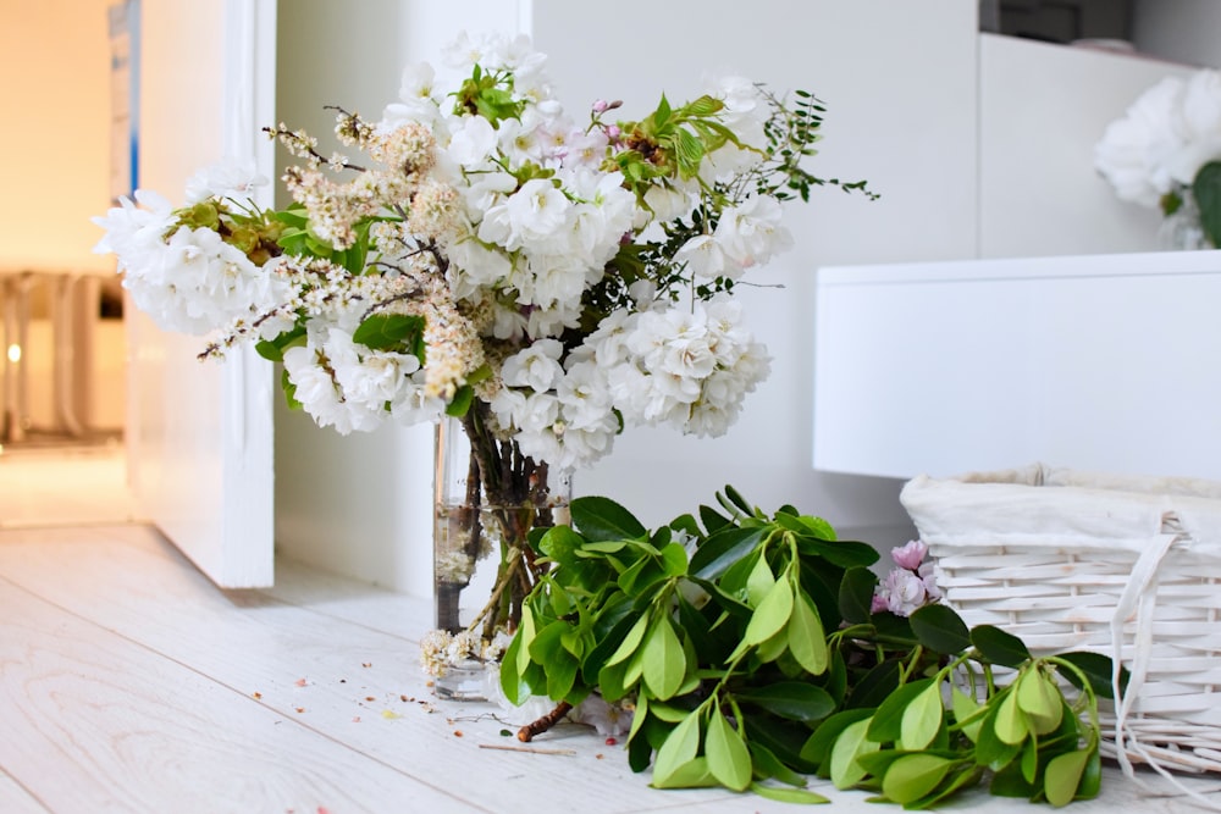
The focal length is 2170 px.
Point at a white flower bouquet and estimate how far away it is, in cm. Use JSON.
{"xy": [493, 273], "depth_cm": 149.2}
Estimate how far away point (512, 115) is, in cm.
151.0
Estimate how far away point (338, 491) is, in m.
2.403
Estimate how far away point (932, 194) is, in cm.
227.4
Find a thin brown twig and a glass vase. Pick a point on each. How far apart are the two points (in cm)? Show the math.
Thin brown twig: at (525, 748), depth ≈ 149.7 cm
Glass vase: at (484, 544), depth ≈ 160.3 cm
Gap across the image ≈ 13.8 cm
Depth gap = 160.3 - 149.7 = 10.6 cm
Distance = √(gap across the image² + depth gap²) = √(13.8² + 10.6²) = 17.4 cm
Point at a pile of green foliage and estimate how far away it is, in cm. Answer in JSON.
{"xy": [794, 663], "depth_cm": 143.0}
